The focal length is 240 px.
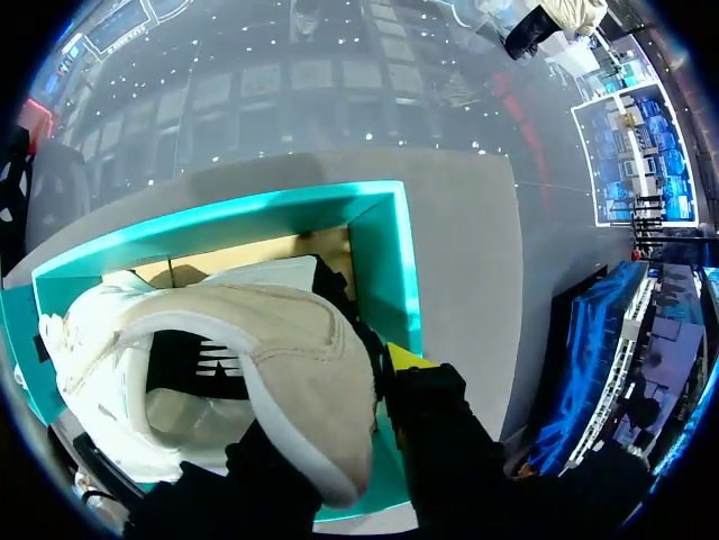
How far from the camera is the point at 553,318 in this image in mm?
1337

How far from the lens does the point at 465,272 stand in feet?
0.990

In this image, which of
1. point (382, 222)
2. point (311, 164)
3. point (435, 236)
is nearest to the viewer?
point (382, 222)

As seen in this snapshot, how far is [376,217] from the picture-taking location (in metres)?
0.153

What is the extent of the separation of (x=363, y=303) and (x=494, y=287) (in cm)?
21.2

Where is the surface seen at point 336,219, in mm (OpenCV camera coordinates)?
(-23, -32, 195)

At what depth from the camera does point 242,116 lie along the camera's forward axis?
249 mm

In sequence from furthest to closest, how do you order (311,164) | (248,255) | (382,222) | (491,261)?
(491,261), (311,164), (248,255), (382,222)

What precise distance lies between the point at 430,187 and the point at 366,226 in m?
0.147

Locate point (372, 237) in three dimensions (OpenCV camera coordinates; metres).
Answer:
(0.006, -0.015, 0.171)

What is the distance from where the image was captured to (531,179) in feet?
3.129

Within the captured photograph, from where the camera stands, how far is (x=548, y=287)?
4.130 ft

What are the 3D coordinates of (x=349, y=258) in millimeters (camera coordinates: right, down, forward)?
(-16, -1, 254)

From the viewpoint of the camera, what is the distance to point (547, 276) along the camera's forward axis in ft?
4.058

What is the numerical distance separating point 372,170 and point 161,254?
24.3 cm

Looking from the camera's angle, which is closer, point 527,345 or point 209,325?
point 209,325

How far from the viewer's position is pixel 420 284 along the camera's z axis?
0.285 m

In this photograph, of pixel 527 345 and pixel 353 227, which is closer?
pixel 353 227

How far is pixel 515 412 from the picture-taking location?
1349mm

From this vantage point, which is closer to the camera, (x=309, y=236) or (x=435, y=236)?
(x=309, y=236)

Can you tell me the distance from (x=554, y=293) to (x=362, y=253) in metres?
1.752

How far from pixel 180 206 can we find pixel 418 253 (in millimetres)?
291

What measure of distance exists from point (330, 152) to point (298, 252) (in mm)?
118
